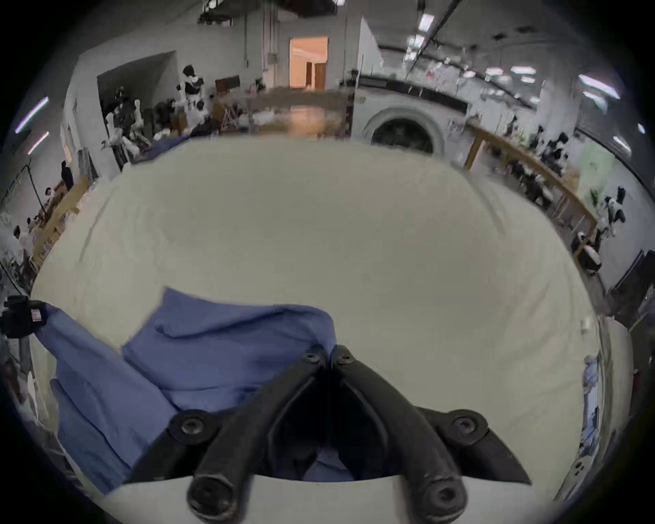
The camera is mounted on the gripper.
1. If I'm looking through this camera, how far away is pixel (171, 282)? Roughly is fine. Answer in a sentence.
Along the camera's viewing axis, pixel (171, 282) is 0.20 m out.
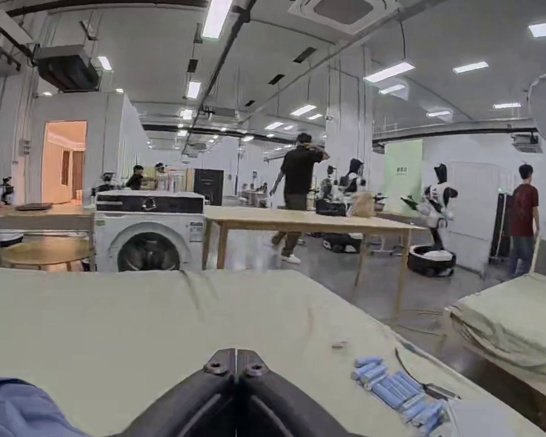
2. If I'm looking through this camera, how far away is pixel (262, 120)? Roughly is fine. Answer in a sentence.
Along the camera's viewing axis, pixel (262, 120) is 8.57 m out.
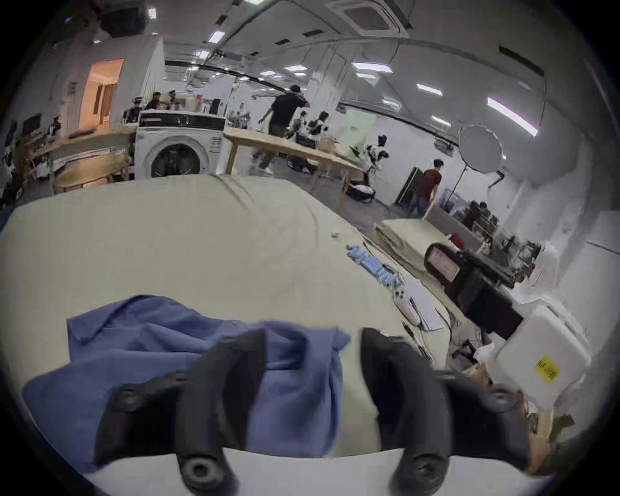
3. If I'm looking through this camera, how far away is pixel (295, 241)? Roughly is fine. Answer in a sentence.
Along the camera's viewing axis, pixel (295, 241) is 0.56 m out.
